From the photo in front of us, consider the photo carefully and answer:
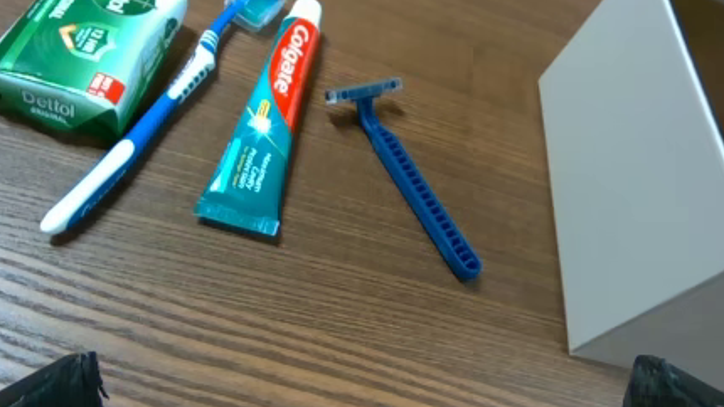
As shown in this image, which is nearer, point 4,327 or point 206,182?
point 4,327

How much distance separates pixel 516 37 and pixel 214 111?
0.224 metres

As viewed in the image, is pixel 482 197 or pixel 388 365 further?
pixel 482 197

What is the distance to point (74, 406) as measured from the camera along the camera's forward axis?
3.49 inches

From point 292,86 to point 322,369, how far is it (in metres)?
0.131

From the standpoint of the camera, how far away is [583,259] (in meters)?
0.257

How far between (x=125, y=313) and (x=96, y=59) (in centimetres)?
10.4

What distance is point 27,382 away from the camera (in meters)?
0.081

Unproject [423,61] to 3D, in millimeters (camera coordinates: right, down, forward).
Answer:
(37, -87, 330)

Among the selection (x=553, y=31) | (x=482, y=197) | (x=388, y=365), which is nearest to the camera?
(x=388, y=365)

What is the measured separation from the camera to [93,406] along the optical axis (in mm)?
96

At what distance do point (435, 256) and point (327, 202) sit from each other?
0.056 metres

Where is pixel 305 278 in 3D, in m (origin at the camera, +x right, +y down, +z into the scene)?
(-0.023, 0.031, 0.228)

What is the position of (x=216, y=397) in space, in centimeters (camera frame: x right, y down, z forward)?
(-5.1, 6.8, 19.3)

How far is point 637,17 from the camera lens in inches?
10.17

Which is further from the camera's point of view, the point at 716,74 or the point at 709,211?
the point at 716,74

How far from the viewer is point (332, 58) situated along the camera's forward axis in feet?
1.003

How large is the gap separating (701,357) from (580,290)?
5.6 cm

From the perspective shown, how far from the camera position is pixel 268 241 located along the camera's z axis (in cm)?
23.2

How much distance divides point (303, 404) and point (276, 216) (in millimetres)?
76

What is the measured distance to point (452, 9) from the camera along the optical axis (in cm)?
37.0

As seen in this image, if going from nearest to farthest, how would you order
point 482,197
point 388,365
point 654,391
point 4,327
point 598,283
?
point 654,391 < point 4,327 < point 388,365 < point 598,283 < point 482,197

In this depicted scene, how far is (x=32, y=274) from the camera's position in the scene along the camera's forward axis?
195mm
